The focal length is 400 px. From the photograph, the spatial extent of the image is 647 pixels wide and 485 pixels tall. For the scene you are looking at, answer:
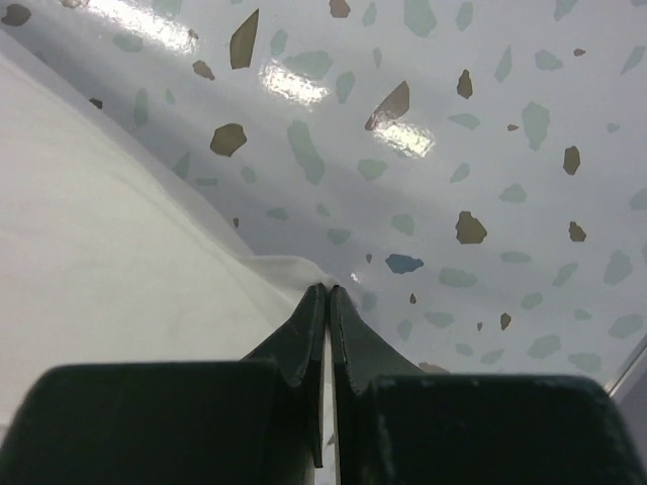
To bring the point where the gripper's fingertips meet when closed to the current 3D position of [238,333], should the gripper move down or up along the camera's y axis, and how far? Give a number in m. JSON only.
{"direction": "down", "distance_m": 0.031}

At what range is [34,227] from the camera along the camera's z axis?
21.1cm

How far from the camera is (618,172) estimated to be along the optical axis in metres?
0.196

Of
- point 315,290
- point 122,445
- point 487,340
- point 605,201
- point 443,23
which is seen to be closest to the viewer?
point 122,445

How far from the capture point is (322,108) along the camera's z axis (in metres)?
0.190

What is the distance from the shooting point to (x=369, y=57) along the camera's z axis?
0.183 m

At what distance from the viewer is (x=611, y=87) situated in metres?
0.184

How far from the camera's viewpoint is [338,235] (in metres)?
0.210

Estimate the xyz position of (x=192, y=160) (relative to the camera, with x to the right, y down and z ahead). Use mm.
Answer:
(-70, -45, 199)

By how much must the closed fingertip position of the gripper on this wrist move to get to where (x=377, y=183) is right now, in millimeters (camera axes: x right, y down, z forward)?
(25, -51, 52)

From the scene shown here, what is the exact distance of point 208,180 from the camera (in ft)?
0.663

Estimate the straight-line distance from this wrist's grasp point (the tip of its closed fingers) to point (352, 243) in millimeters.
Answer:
66

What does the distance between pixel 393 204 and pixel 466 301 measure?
6.9cm

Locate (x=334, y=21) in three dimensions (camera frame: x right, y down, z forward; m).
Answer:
(0.001, -0.103, 0.178)

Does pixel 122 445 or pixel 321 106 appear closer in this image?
pixel 122 445

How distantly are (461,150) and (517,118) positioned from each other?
29 millimetres

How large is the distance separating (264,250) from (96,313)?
0.353ft

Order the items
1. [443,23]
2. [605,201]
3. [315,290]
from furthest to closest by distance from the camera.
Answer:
1. [605,201]
2. [443,23]
3. [315,290]

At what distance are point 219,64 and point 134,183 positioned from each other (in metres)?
0.073

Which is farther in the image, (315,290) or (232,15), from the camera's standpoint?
(232,15)

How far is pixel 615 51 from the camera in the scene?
0.180 metres

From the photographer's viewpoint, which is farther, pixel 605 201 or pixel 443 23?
pixel 605 201

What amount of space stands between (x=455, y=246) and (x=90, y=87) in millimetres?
198

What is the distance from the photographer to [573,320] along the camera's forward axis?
0.730ft

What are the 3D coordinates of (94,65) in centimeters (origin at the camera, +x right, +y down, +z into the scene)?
(-11.2, -8.7, 18.6)

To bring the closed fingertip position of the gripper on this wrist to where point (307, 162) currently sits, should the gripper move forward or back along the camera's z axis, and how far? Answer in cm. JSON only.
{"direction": "forward", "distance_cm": 4.9}

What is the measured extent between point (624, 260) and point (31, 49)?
12.39 inches
